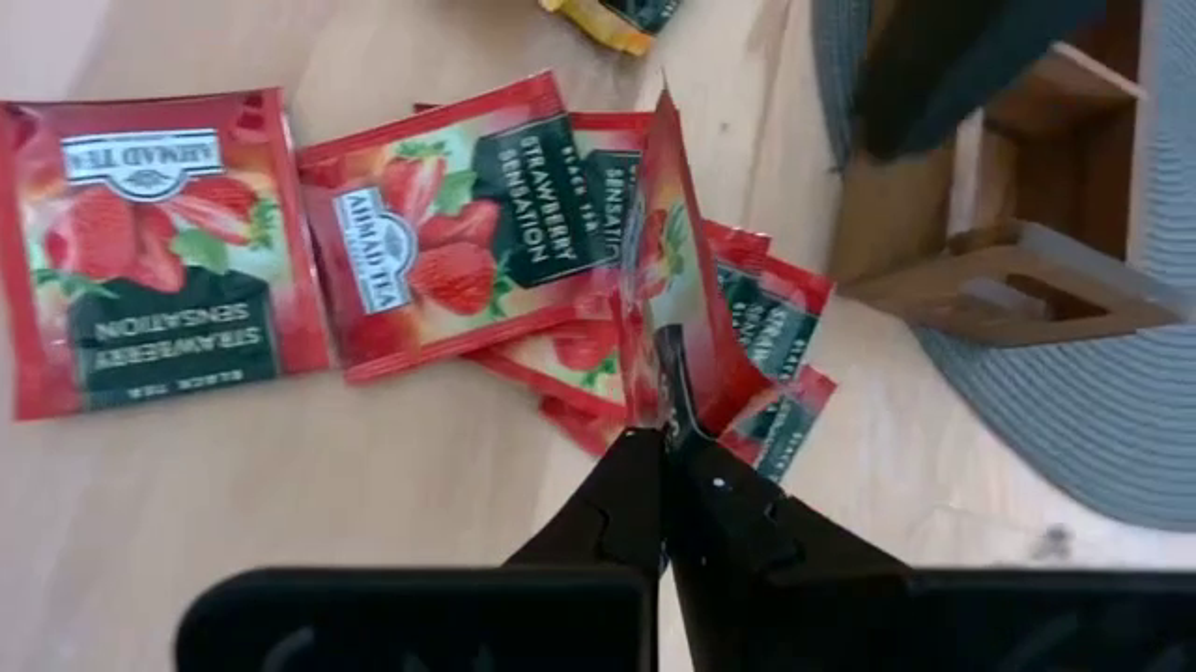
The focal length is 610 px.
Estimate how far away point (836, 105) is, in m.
0.222
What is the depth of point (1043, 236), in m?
0.158
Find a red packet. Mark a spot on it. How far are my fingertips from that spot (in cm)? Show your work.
Where the fingertips would meet: at (660, 443), depth ~ 10.9 cm
Red packet: at (159, 271), depth ~ 14.4 cm
Ahead = object depth - fingertip depth = 14.4 - 10.9 = 3.5 cm
Right of the fingertips ~ -11.5 cm
Down from the fingertips ~ -3.5 cm
Total distance = sqrt(ahead**2 + right**2 + down**2) = sqrt(3.5**2 + (-11.5)**2 + (-3.5)**2) = 12.5 cm
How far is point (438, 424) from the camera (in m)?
0.165
